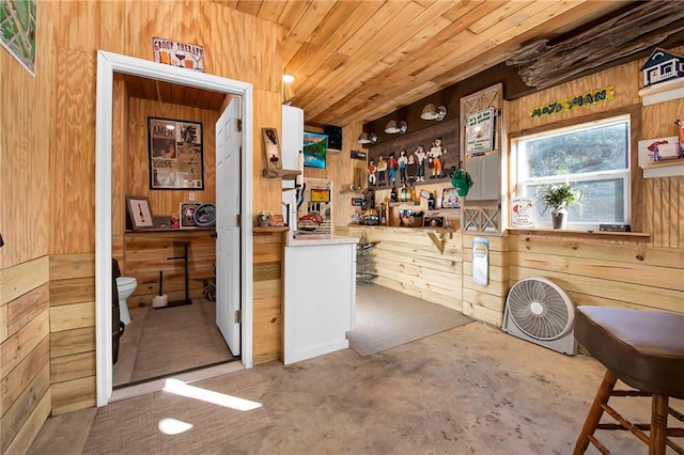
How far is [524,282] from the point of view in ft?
9.04

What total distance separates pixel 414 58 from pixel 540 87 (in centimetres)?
115

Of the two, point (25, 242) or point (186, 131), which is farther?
point (186, 131)

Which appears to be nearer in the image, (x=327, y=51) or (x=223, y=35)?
(x=223, y=35)

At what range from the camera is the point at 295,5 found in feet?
6.82

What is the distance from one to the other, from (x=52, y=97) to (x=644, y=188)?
382 centimetres

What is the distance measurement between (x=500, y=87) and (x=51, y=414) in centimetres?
417

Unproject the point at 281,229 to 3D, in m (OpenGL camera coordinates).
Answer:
(-0.45, -0.01, -2.21)

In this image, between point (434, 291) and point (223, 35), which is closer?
point (223, 35)

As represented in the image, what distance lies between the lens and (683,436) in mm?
1016

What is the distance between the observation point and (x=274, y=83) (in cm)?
228

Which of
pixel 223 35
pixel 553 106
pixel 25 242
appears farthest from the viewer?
pixel 553 106

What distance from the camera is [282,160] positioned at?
247 cm

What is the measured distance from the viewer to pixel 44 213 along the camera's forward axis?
5.30ft

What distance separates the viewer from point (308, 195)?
3.78 m

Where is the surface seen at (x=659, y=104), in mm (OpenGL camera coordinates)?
(2200, 854, -2064)

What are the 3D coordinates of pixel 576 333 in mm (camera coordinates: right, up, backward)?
(993, -450, -1264)

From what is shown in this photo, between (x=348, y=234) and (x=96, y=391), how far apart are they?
384 cm

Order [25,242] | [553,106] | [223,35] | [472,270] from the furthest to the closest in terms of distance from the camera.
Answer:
[472,270], [553,106], [223,35], [25,242]

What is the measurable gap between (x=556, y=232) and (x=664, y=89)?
3.85 ft

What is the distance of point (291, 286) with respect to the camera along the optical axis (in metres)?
2.28

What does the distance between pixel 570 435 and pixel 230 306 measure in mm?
2310

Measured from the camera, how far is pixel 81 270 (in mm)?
1722
